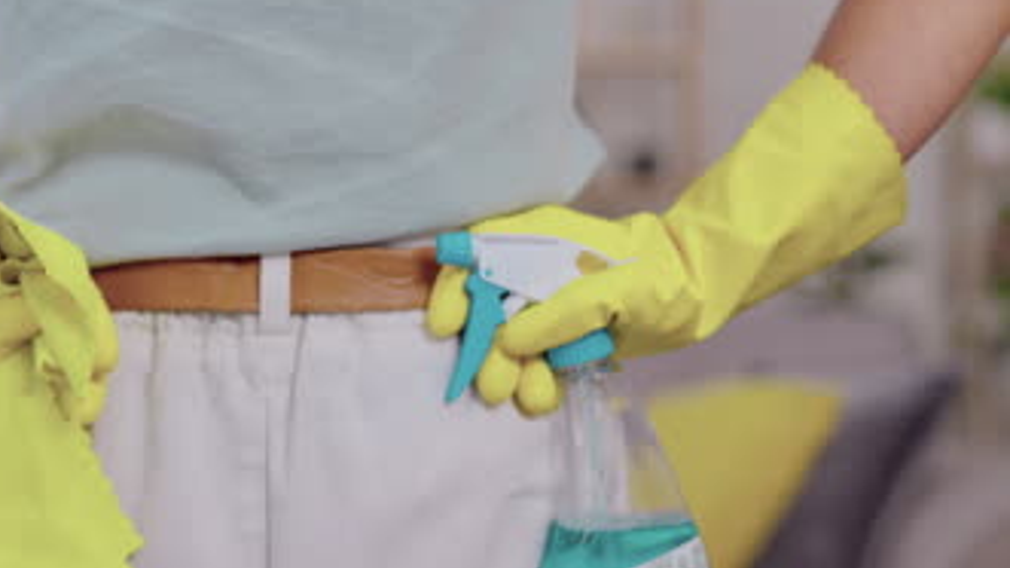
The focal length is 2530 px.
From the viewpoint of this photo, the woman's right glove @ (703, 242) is 1.57 m away.
